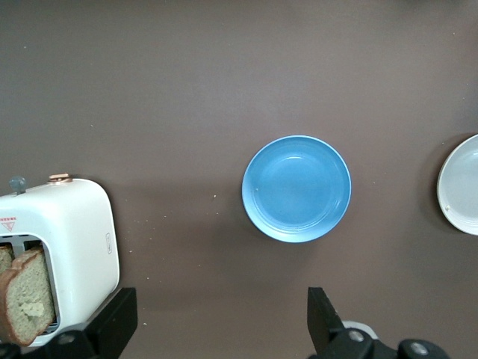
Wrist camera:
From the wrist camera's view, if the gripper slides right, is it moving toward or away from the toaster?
away from

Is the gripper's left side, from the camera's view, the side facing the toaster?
yes

